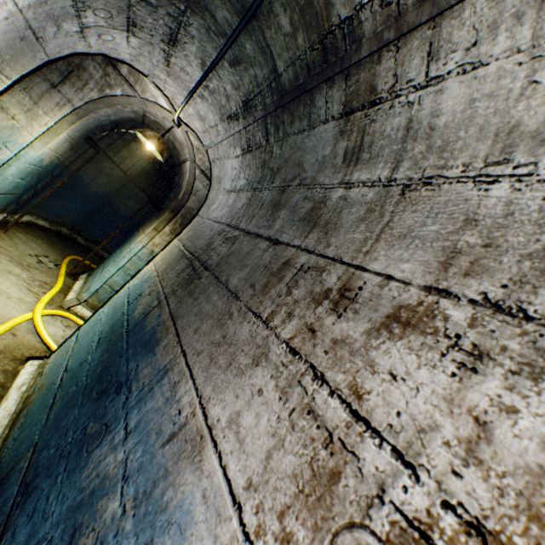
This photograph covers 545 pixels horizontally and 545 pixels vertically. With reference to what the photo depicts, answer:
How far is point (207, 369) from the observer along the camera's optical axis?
3.33ft

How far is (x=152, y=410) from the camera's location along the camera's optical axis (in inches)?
41.1

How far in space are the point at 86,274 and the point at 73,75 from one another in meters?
3.59

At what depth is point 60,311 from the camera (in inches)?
152

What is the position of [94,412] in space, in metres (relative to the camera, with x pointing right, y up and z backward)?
(-0.86, -0.68, -1.32)

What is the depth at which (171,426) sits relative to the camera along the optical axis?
92 cm

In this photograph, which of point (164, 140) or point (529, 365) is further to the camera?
point (164, 140)

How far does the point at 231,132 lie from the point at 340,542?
2654 mm

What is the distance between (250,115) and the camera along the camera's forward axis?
2055 mm

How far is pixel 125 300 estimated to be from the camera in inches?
95.9

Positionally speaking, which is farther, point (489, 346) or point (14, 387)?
point (14, 387)

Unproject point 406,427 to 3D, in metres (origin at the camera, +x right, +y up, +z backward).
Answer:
(0.25, -0.29, -0.52)

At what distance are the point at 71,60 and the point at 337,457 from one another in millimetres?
5081

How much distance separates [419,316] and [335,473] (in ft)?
1.25

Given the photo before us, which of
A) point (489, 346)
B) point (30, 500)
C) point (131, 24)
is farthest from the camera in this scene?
point (131, 24)

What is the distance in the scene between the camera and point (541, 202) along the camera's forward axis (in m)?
0.58

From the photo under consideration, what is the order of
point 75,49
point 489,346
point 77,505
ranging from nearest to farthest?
1. point 489,346
2. point 77,505
3. point 75,49

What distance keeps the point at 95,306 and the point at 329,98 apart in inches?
184

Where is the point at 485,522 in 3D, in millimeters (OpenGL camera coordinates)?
(300, -352, -384)

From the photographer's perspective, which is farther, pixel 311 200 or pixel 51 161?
pixel 51 161

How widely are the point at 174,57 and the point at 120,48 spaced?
1.64 feet

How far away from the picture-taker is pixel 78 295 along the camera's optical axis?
14.6 feet

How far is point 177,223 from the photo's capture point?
469 cm
